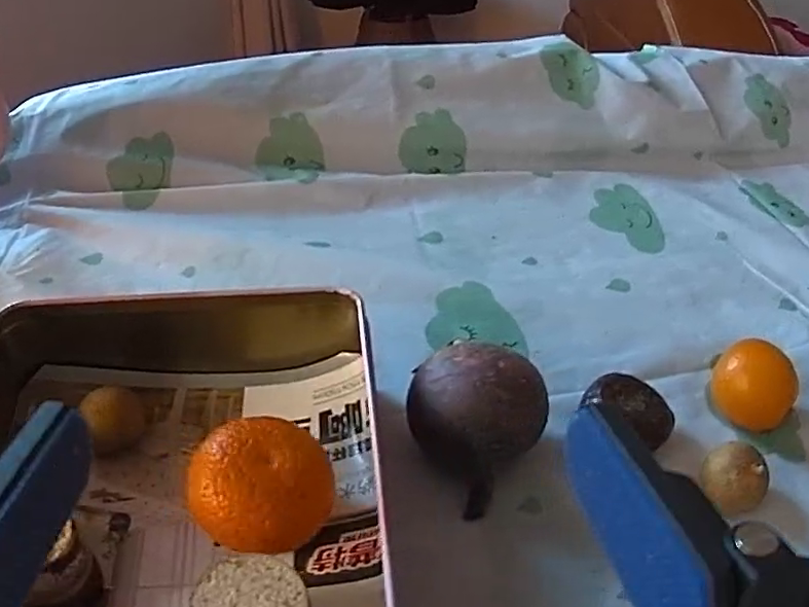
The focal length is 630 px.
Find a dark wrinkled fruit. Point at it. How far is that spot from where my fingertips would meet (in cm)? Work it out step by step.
Where the fingertips would meet: at (324, 399), depth ≈ 13.1 cm
Dark wrinkled fruit: at (477, 402), depth ≈ 19.1 cm
Forward = object depth - fingertip depth = 19.1 - 13.1 = 6.0 cm
Right of the fingertips ≈ 4.8 cm
Down from the fingertips ≈ 1.8 cm
Distance = √(forward² + right² + down²) = √(6.0² + 4.8² + 1.8²) = 7.9 cm
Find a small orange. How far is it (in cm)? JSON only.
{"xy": [260, 481], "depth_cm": 17.6}
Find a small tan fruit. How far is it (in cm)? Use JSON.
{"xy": [734, 476], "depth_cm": 17.2}
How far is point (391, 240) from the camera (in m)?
0.342
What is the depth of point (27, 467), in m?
0.088
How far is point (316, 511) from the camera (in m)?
0.182
